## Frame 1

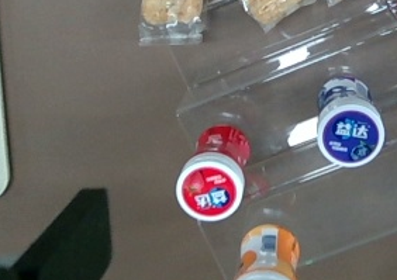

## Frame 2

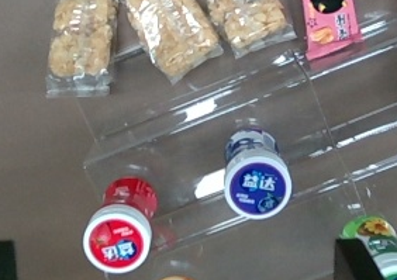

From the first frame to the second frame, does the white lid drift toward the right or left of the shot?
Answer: left
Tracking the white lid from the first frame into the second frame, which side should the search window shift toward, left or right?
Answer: left
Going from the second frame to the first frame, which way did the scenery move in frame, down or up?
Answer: up
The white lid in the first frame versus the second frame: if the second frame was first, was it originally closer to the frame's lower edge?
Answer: yes
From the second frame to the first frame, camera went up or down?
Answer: down
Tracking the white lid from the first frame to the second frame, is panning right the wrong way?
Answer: yes
